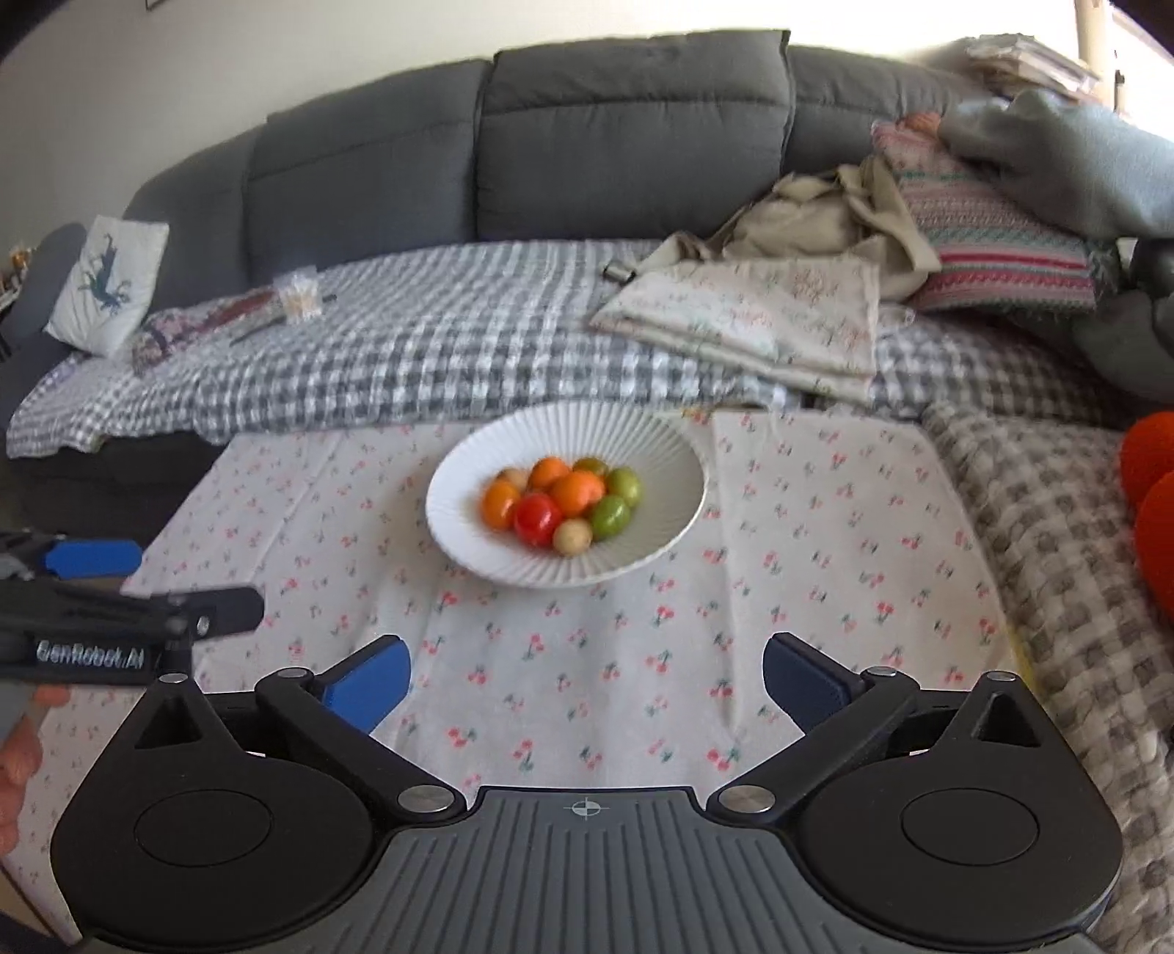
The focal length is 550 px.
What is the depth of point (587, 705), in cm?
31.3
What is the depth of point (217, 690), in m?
0.330
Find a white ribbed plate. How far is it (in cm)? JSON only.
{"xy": [621, 435], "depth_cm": 46.9}
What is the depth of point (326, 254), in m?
0.963
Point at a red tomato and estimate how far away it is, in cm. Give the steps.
Pixel: (536, 514)
Edges: (525, 542), (548, 495)
Size in pixels = √((548 - 525)² + (542 - 495)²) = 52 px
Actual size ≈ 3.7 cm
Depth = focal length · actual size / size in pixels = 550 · 3.7 / 52 = 39.1 cm
